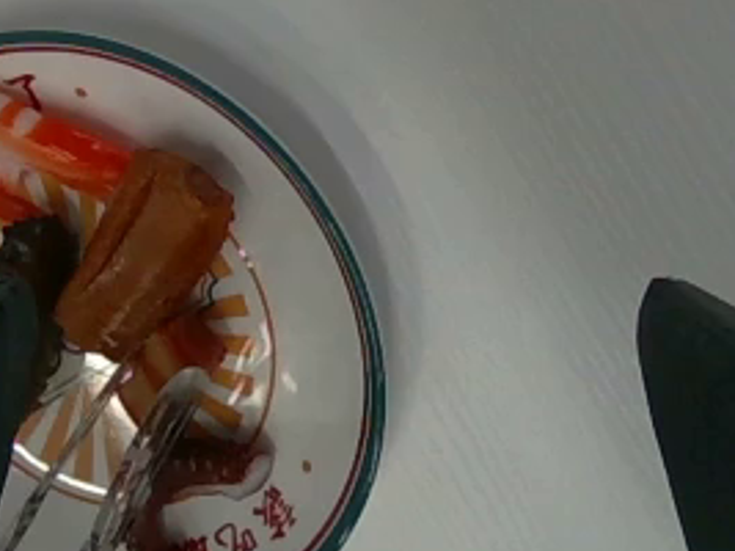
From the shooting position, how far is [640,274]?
303 mm

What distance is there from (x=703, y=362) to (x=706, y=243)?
177mm

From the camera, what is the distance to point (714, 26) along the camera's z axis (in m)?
0.28

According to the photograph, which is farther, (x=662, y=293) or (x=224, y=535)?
(x=224, y=535)

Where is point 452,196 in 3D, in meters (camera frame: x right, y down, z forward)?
(0.024, -0.023, 0.310)

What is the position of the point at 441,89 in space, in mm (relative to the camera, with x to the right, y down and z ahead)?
(21, -52, 301)

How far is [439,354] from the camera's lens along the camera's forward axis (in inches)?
12.90

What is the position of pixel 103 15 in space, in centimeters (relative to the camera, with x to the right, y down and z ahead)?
(-8.1, -7.9, 32.0)

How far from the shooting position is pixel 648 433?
12.54 inches

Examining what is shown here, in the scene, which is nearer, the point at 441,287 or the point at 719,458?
the point at 719,458

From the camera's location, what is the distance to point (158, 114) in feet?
1.02

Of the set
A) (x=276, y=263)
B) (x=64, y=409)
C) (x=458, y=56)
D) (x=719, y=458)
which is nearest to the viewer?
(x=719, y=458)

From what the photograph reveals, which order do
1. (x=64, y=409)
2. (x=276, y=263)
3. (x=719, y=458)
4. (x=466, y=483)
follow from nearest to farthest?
(x=719, y=458) → (x=276, y=263) → (x=466, y=483) → (x=64, y=409)

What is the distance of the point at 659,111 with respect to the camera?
0.29 meters

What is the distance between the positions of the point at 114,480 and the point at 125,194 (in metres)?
0.11

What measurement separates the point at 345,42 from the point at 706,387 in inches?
7.81

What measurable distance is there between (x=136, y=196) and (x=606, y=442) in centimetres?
15.4

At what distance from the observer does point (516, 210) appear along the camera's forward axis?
12.07 inches

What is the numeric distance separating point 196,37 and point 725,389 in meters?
0.23

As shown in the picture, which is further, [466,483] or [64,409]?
[64,409]

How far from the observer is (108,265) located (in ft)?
1.04

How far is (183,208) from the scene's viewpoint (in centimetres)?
30.6
